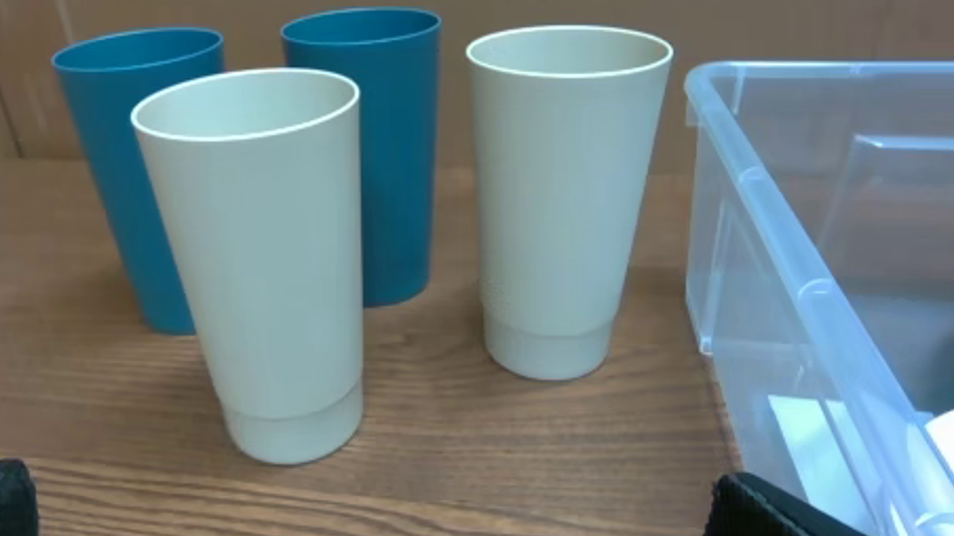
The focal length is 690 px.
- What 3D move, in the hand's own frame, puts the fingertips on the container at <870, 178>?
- 276 mm right, then 57 mm down, then 291 mm forward
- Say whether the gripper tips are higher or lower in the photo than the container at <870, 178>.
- lower
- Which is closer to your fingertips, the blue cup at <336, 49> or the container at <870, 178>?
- the blue cup
